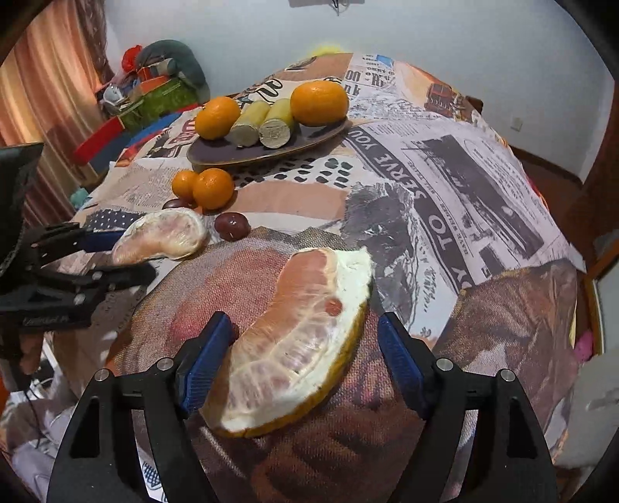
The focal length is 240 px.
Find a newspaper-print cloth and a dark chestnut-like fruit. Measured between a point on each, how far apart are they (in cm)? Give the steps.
Newspaper-print cloth: pixel (420, 184), depth ~ 17.7 cm
Dark chestnut-like fruit: pixel (231, 226), depth ~ 16.1 cm
Offset across the image ~ 15.3 cm
Depth offset = 17.7 - 16.1 = 1.6 cm
Straight-line distance = sqrt(offset across the image**2 + depth offset**2) = sqrt(15.3**2 + 1.6**2) = 15.4 cm
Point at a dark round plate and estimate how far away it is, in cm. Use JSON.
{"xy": [205, 154], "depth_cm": 25.1}
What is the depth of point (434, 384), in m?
0.06
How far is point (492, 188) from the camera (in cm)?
18.3
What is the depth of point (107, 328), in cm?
12.8
